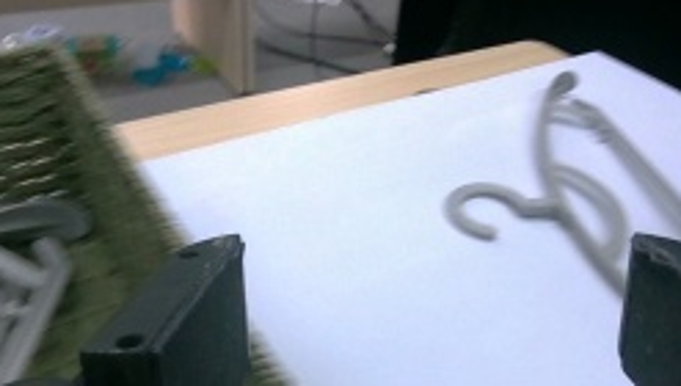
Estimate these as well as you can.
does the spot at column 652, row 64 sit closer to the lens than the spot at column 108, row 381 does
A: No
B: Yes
A

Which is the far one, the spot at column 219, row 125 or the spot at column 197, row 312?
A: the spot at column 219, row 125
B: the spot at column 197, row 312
A

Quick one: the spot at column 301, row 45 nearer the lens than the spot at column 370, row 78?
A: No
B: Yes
A

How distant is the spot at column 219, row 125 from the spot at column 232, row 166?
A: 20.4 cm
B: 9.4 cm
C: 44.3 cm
B

